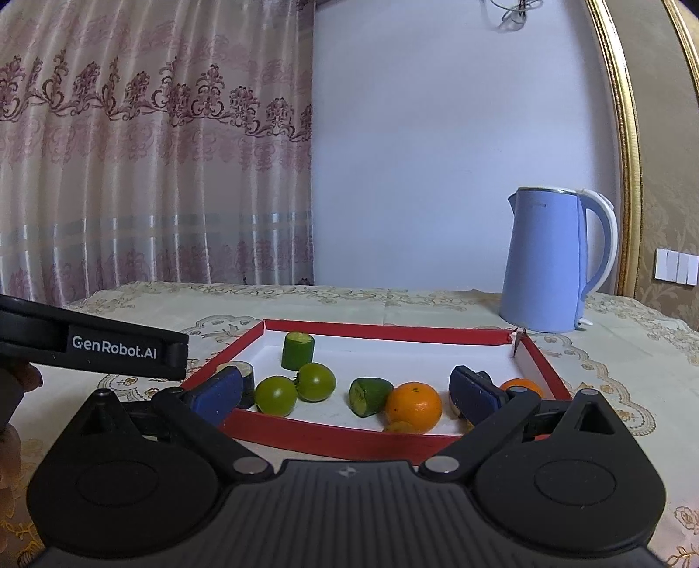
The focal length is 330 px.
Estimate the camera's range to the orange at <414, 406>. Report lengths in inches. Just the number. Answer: 8.8
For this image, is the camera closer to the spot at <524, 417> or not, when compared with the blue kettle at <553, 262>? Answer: yes
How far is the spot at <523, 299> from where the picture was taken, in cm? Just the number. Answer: 46.5
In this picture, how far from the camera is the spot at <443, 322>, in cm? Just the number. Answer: 50.2
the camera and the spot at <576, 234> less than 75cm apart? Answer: yes
